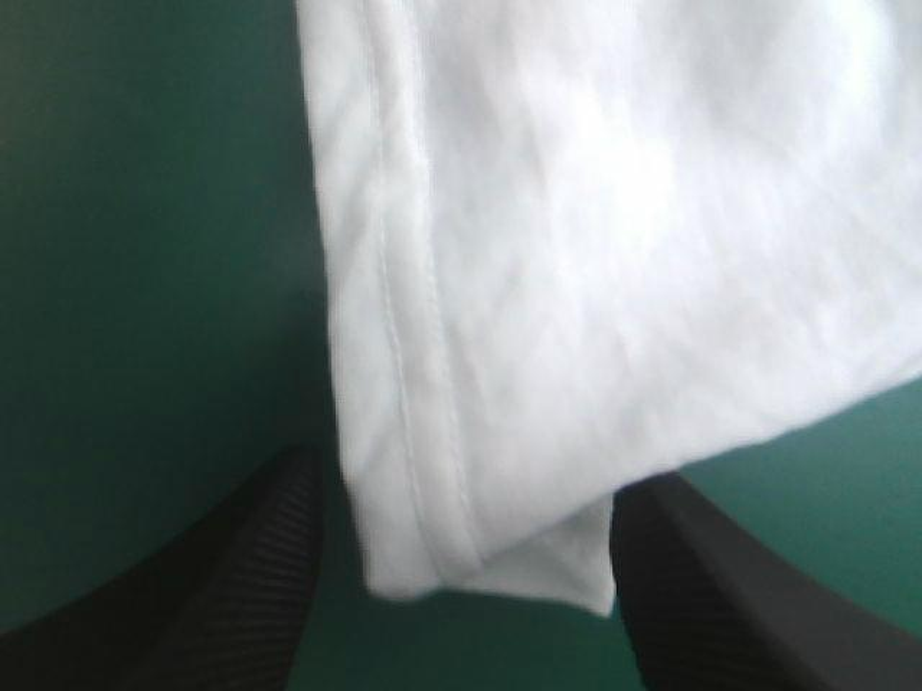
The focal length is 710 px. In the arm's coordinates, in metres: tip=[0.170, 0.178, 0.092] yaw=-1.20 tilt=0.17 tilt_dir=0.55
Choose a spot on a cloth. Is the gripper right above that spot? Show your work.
Cloth: pixel (623, 236)
Where the gripper would land: (467, 491)
Error right in the image ≈ 0.027 m
Error up in the image ≈ 0.044 m
Image right, in the arm's axes = (cos(yaw), sin(yaw)) = (cos(-1.20), sin(-1.20)) = (0.362, -0.932)
Image up, in the arm's axes = (-sin(yaw), cos(yaw)) = (0.932, 0.362)
Move = error right · image right + error up · image up = 0.027 · (0.362, -0.932) + 0.044 · (0.932, 0.362) = (0.051, -0.009) m
New position = tip + move = (0.170, 0.178) + (0.051, -0.009) = (0.221, 0.169) m
Distance to move = √(0.051² + (-0.009)²) = 0.052 m
Lined up (within 0.02 m)? 0.052 ≥ 0.02, so no
